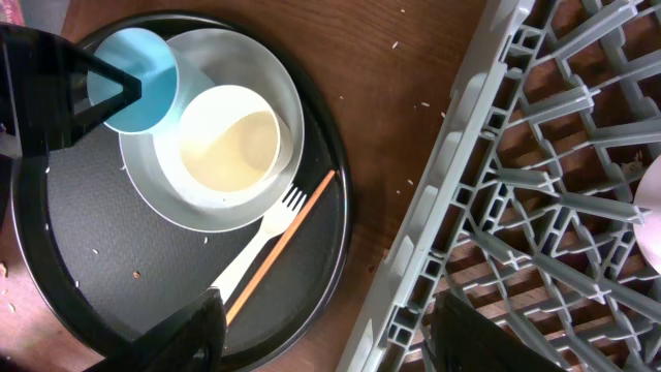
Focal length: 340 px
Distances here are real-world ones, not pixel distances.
The spot at pixel column 282, row 241 and the spot at pixel column 145, row 241 sit about 15 cm from each other.
Ranking the spot at pixel column 565, row 282 and the spot at pixel column 145, row 241 by depth, the farther comes out as the spot at pixel column 145, row 241.
From the viewpoint of this photo, the spot at pixel column 341, row 268 is 30 cm away.
The actual distance between the spot at pixel column 565, row 282 and the spot at pixel column 513, row 153 is close to 11 cm.
Relative to the camera, the spot at pixel column 583, row 178 sits at a depth of 27 cm.
Seen from the camera, the spot at pixel column 403, row 21 lies at a depth of 30 cm.
The range from the camera to the spot at pixel column 282, row 241 is 32 cm.
